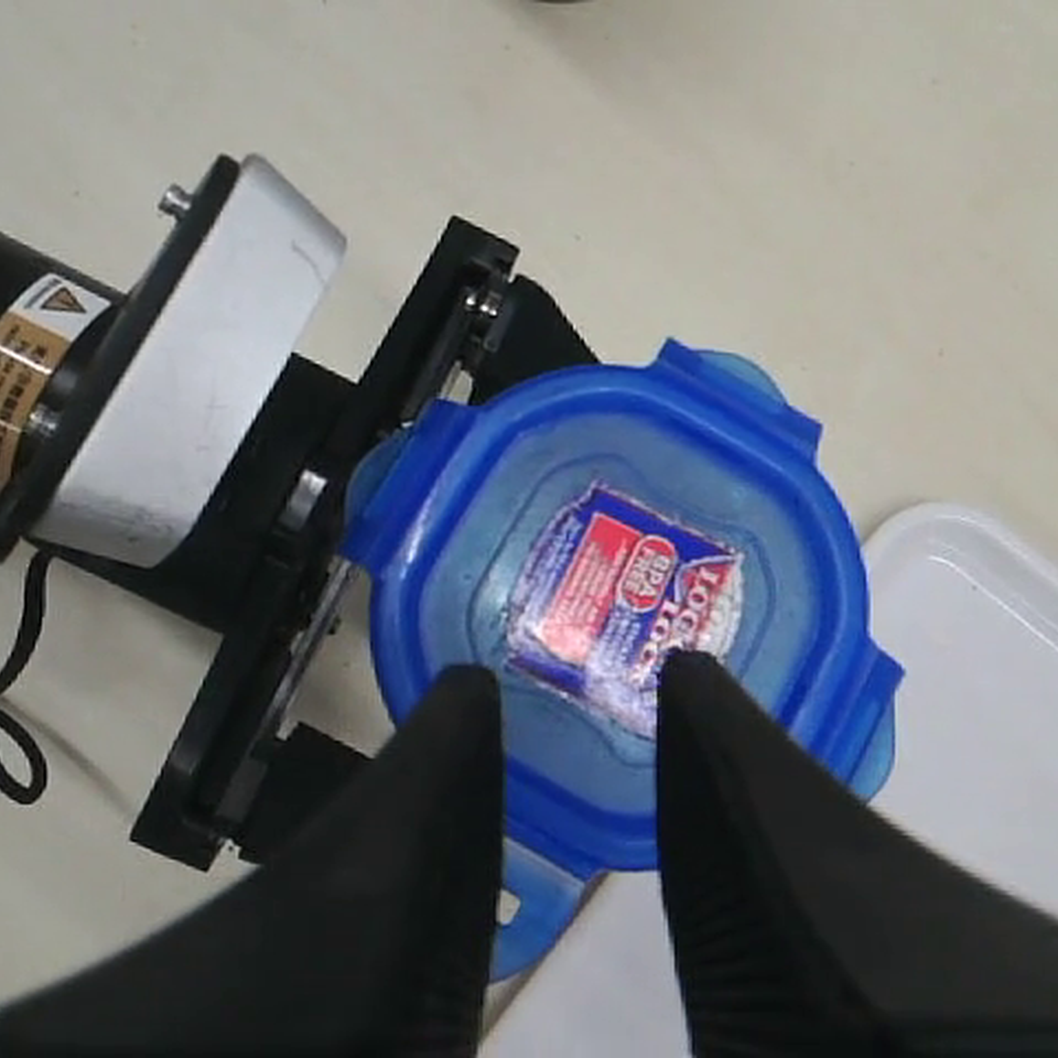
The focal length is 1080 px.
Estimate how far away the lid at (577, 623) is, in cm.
18.6
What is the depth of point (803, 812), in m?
0.082
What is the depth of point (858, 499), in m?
0.380
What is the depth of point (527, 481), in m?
0.188
